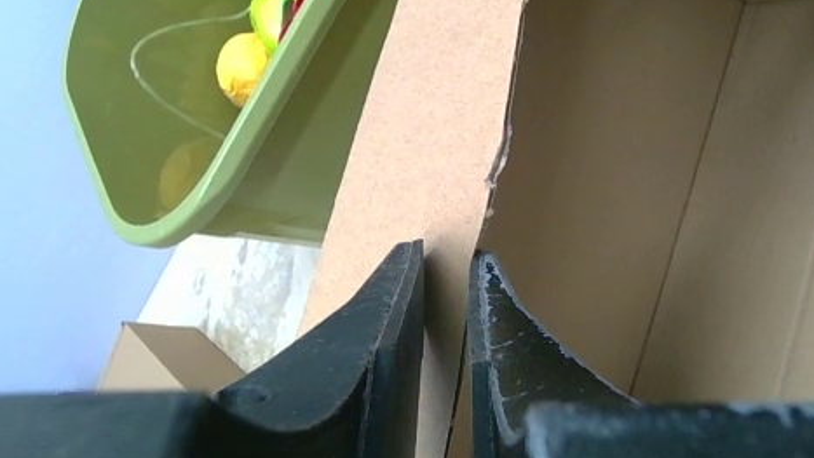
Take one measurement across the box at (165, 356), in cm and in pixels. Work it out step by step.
Physical size ~ 8.8 cm
Endpoints: (112, 356), (231, 358)
Size in pixels = sqrt((231 - 112)**2 + (358 - 356)**2) = 119 px
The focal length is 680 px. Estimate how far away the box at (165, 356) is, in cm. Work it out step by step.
Depth = focal length * physical size / size in pixels = 680 * 8.8 / 119 = 50.3 cm
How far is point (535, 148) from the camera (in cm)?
23.5
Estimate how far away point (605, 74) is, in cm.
25.5
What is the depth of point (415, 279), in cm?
12.4
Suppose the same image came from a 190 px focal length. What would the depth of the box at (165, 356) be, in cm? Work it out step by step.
Depth = focal length * physical size / size in pixels = 190 * 8.8 / 119 = 14.1 cm
